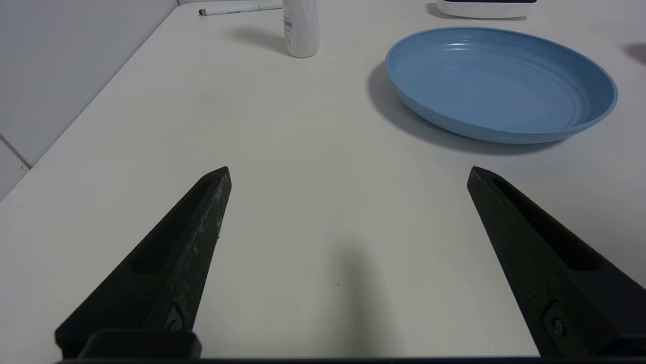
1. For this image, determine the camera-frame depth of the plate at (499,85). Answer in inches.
Depth: 12.7 inches.
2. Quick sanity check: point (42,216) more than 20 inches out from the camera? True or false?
false
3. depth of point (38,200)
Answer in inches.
I'd say 9.2 inches.
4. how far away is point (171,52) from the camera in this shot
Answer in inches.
The depth is 15.8 inches.
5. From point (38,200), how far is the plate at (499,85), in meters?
Roughly 0.407 meters in a straight line.
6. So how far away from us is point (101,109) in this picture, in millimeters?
315 millimeters from the camera.
